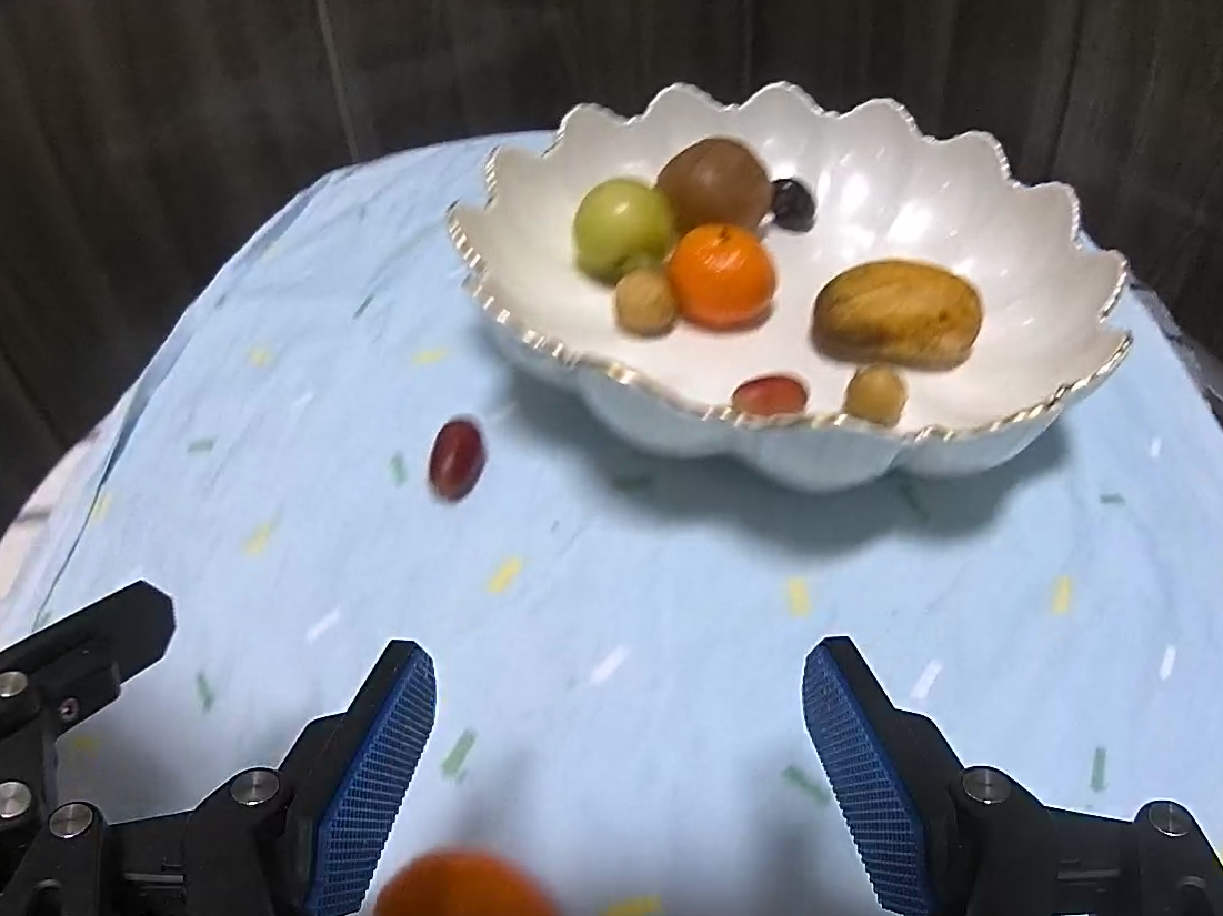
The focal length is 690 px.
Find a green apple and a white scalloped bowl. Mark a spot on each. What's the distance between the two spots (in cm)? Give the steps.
Green apple: pixel (622, 227), depth ≈ 28.9 cm
White scalloped bowl: pixel (900, 192), depth ≈ 32.7 cm
Difference across the image ≈ 15.7 cm
Depth difference = 32.7 - 28.9 = 3.8 cm
Total distance = sqrt(difference across the image^2 + depth difference^2) = sqrt(15.7^2 + 3.8^2) = 16.2 cm
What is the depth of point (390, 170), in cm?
44.1
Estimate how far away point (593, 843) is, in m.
0.159
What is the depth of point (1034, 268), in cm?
26.6
